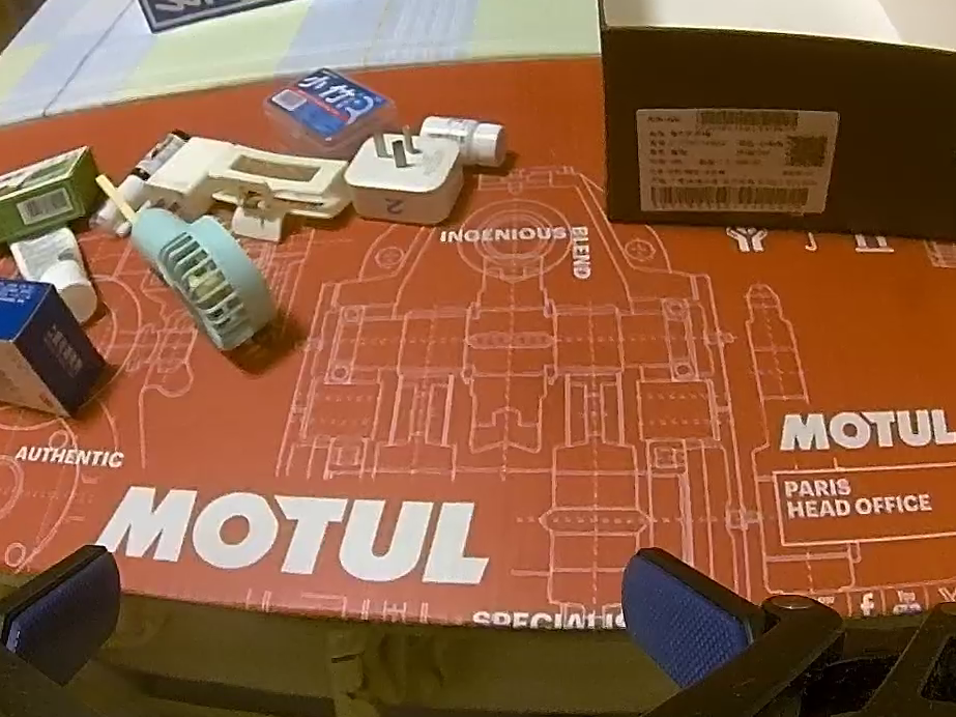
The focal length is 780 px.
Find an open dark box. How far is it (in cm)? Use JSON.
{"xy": [818, 148], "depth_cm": 31.9}
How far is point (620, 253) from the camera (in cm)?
38.0
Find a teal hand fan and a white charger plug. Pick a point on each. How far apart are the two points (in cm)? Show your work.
Teal hand fan: at (203, 273), depth: about 35.3 cm
White charger plug: at (403, 176), depth: about 40.9 cm
Offset across the image: about 11.2 cm
Depth offset = 40.9 - 35.3 = 5.6 cm
Total distance = sqrt(offset across the image^2 + depth offset^2) = sqrt(11.2^2 + 5.6^2) = 12.5 cm
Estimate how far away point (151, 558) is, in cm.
32.6
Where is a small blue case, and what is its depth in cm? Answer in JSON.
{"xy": [330, 104], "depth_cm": 46.4}
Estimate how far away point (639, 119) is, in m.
0.336
